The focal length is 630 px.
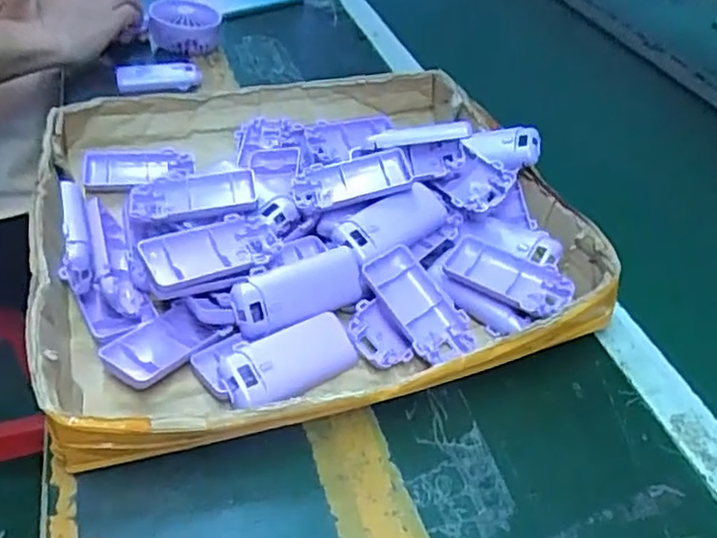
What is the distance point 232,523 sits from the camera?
1.220ft

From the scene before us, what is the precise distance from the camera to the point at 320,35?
95.2 centimetres

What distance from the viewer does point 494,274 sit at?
1.627 feet

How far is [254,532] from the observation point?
1.204 feet

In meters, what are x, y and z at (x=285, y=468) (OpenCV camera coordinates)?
(-0.046, 0.125, 0.401)

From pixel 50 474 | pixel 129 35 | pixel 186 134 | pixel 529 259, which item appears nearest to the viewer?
pixel 50 474

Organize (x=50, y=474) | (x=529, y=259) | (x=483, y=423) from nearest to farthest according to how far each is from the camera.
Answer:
(x=50, y=474) < (x=483, y=423) < (x=529, y=259)

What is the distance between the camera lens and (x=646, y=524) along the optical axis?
1.279 feet

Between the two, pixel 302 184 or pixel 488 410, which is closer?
pixel 488 410

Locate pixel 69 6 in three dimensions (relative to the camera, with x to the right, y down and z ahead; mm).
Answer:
(-339, -308, 748)

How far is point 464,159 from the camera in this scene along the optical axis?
532mm

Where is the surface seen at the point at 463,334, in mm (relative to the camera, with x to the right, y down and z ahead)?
(77, 48, 464)

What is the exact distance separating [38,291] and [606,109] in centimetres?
170.2

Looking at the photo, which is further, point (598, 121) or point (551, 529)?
point (598, 121)

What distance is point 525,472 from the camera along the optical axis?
409mm

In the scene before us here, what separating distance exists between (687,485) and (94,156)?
21.70 inches

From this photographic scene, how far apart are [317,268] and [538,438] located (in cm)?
19.2

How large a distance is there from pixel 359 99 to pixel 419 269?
0.296m

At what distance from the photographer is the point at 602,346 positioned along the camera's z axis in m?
0.487

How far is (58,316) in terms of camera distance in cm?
44.0

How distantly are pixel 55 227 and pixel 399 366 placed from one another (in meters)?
0.283

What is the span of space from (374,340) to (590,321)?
16.1 cm
